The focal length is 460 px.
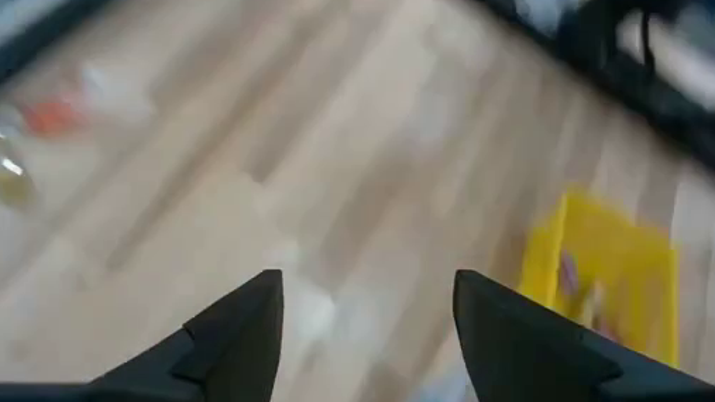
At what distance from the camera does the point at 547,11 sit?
1.686 ft

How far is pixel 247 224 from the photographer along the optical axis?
326mm

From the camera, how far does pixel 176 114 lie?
340 millimetres

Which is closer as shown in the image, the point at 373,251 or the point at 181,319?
the point at 181,319

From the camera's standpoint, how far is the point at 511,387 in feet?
0.26

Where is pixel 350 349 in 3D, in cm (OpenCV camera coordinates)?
(-0.5, 10.4, 31.7)

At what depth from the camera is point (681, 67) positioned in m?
0.59

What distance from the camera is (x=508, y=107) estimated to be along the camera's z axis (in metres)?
0.47

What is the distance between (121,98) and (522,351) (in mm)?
339

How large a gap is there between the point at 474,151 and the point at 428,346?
0.612 feet

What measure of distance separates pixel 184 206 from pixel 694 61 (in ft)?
2.13

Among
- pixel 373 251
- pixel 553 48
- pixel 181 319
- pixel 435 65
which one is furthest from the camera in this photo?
pixel 553 48

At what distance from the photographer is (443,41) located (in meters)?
0.47

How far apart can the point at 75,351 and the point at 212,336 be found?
248 millimetres

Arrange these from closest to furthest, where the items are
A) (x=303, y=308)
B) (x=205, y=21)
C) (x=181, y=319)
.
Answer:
(x=181, y=319), (x=303, y=308), (x=205, y=21)

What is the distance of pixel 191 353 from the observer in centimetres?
6.3

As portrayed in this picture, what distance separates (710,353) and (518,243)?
0.702 feet

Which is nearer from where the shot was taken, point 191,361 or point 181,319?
point 191,361

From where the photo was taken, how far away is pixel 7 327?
25.1 cm

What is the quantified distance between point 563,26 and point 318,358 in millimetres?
438

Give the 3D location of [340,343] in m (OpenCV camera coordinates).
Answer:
(-0.012, 0.100, 0.316)

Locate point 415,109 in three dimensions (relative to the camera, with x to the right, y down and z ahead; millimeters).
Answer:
(52, -84, 425)

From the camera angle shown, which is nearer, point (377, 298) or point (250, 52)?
point (377, 298)
